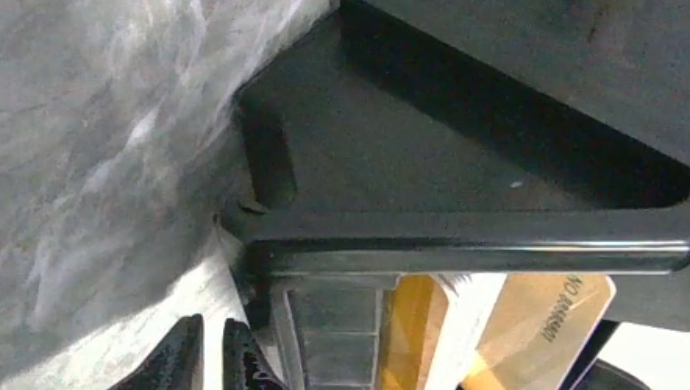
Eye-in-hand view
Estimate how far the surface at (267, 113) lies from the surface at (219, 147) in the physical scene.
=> Best guess: 17 mm.
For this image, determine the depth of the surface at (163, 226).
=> The depth is 134 mm.
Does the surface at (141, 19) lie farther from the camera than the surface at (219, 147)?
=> No.
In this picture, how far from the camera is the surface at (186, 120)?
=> The surface at (186, 120) sits about 122 mm away.
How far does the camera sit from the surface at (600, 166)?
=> Its depth is about 110 mm.
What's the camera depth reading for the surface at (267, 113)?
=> About 123 mm.
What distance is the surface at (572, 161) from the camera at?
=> It's roughly 111 mm from the lens.
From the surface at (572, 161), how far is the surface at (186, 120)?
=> Approximately 65 mm.
